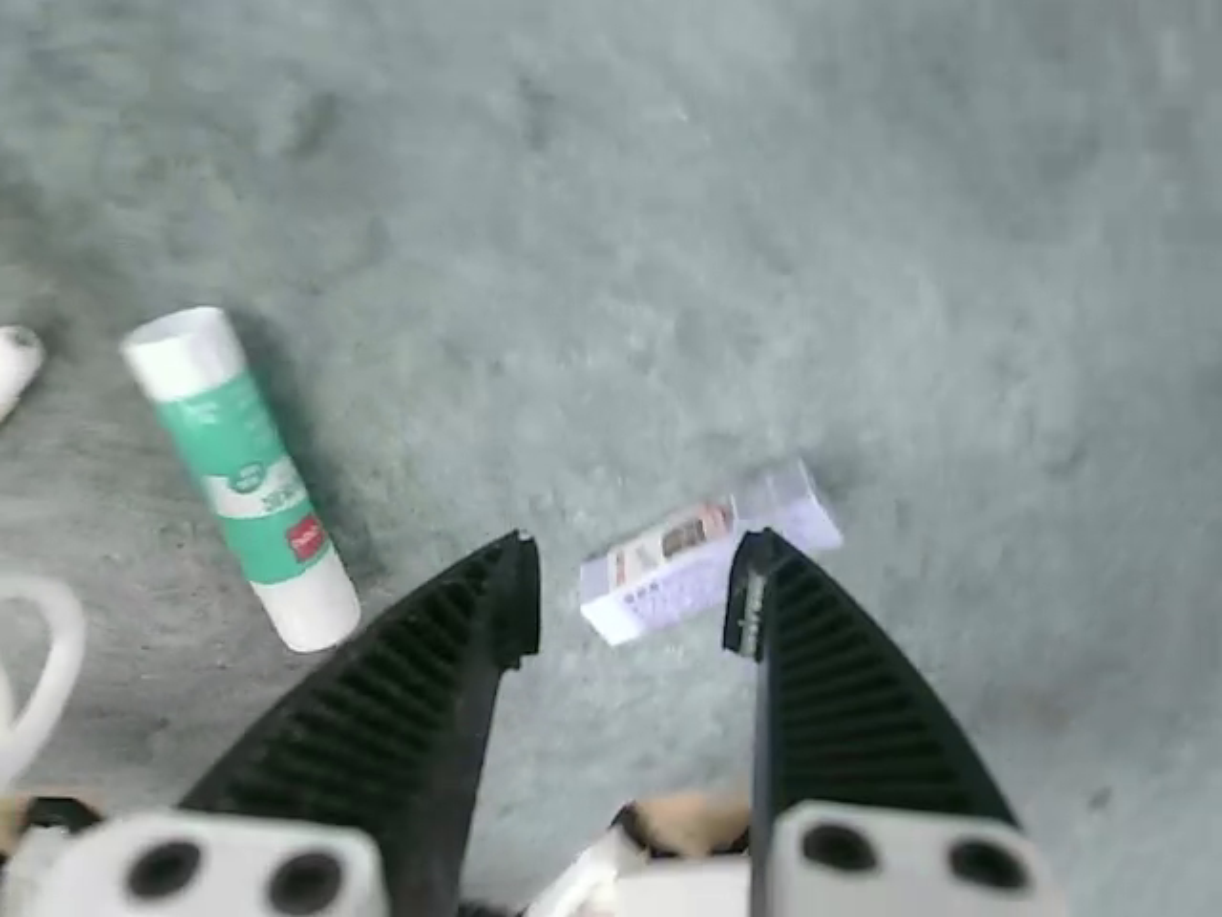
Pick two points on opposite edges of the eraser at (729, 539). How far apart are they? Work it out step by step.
Real span ≈ 6.2 cm
Edge pixels: (581, 610), (821, 496)
Span in pixels = sqrt((821 - 581)^2 + (610 - 496)^2) = 266 px
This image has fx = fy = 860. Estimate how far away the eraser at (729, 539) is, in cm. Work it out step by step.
Distance = focal length * real span / span in pixels = 860 * 6.2 / 266 = 20.0 cm
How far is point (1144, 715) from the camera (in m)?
0.230
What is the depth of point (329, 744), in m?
0.090
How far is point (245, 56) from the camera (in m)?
0.151
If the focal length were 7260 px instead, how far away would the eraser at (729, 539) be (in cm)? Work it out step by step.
Distance = focal length * real span / span in pixels = 7260 * 6.2 / 266 = 169.2 cm
